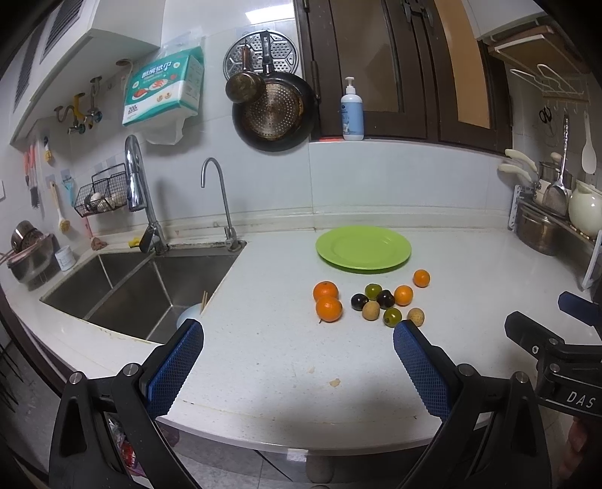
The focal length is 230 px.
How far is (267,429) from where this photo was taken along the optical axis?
0.191 m

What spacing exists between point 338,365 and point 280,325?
110 mm

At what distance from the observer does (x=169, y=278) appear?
0.667 m

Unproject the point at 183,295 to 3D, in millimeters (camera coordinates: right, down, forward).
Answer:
(-378, 131, 690)

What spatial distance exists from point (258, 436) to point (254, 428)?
0.037 feet

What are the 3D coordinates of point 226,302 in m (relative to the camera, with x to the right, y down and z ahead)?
(-0.129, 0.084, 0.394)

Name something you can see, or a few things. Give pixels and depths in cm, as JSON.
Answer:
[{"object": "green-and-white pack", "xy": [163, 90], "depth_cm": 41.0}, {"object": "counter", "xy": [263, 357], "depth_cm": 28.2}, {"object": "bare green plate", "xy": [363, 248], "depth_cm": 52.2}, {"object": "fruits", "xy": [373, 305], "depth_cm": 32.2}]

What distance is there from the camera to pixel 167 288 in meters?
0.687

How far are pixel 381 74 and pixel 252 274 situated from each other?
682 millimetres

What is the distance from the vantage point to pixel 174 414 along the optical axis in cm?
19.7

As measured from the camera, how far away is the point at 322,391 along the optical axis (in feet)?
0.756

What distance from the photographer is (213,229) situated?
0.699 m

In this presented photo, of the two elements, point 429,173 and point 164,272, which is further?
point 164,272

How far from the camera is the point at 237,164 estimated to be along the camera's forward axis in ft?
2.008

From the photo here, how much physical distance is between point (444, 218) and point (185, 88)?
0.817 metres

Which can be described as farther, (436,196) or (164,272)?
(164,272)

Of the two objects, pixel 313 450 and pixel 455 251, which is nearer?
pixel 313 450

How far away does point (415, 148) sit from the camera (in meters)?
0.534
